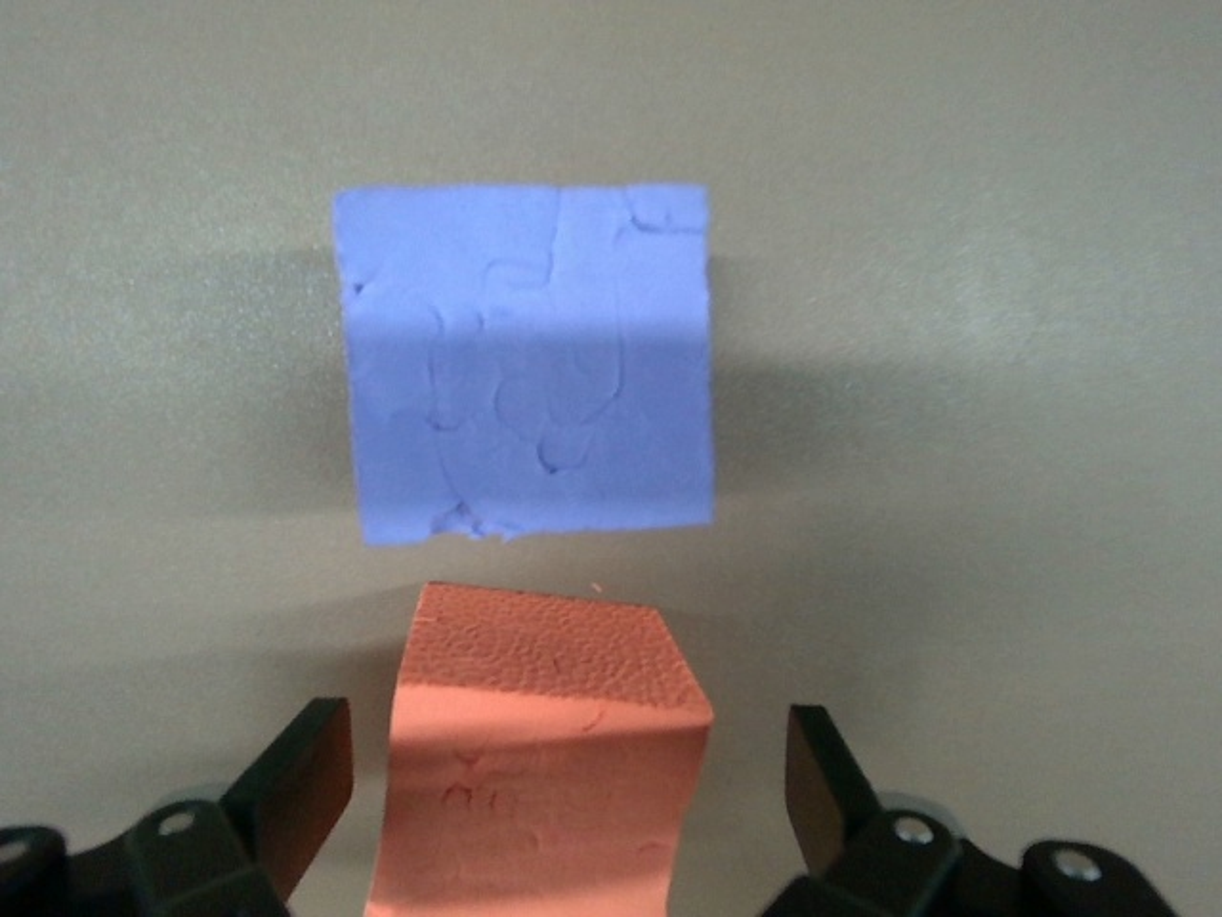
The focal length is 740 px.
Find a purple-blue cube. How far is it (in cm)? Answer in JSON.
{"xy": [526, 365], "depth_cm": 12.4}
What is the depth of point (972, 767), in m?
0.218
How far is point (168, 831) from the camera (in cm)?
10.1
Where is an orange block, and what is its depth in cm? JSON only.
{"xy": [547, 765], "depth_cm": 13.6}
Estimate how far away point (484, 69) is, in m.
0.171
